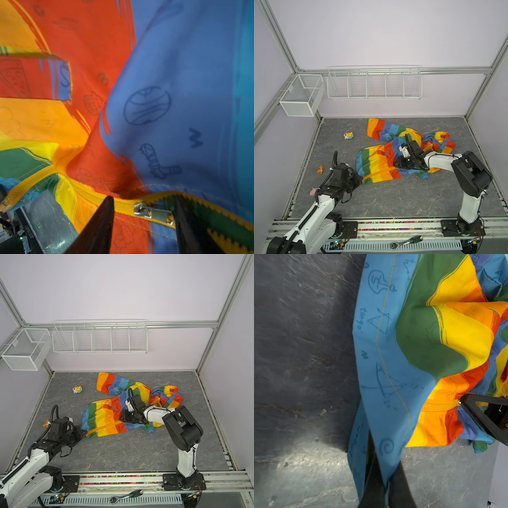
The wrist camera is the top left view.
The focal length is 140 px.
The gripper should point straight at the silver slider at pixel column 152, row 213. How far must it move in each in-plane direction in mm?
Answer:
Right: 7 millimeters, down: 5 millimeters
